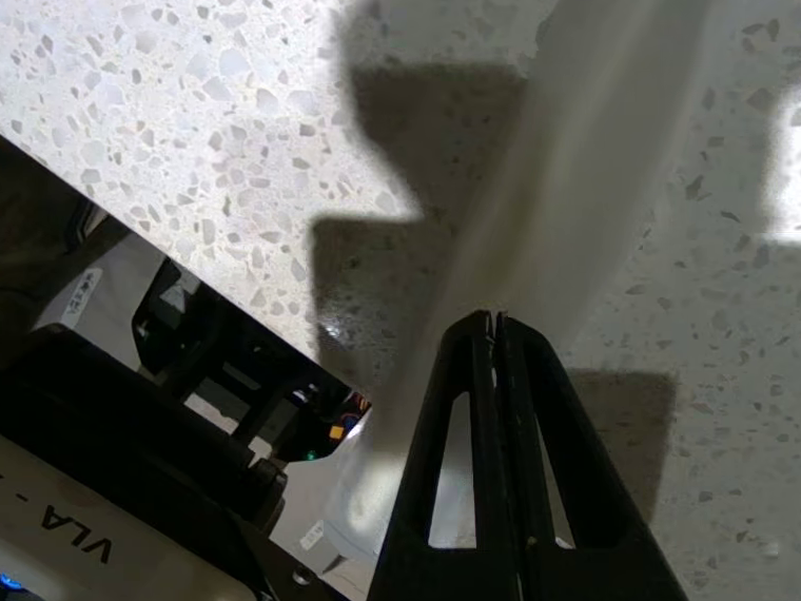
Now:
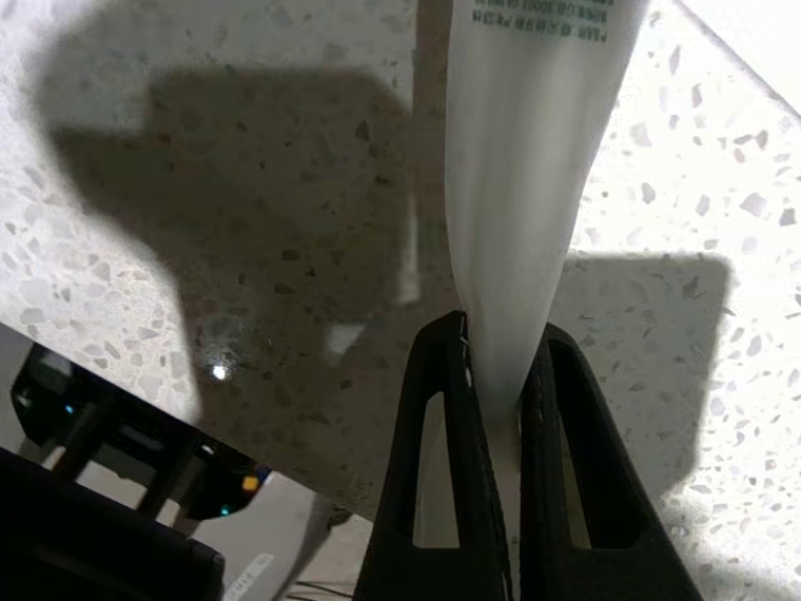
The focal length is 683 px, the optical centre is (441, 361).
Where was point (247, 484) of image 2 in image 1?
[333, 433]
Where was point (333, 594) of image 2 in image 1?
hidden
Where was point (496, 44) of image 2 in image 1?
out of view
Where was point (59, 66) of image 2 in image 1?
out of view
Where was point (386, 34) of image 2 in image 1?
out of view
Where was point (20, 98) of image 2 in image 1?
out of view
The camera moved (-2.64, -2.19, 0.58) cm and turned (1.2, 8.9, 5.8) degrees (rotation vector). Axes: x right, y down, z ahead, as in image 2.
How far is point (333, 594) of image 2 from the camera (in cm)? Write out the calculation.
Match in image 1: hidden, so can't triangulate
Depth by eye ~ 127.1 cm
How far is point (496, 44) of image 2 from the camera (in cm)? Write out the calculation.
Match in image 1: out of view, so can't triangulate
Depth by eye ~ 9.3 cm
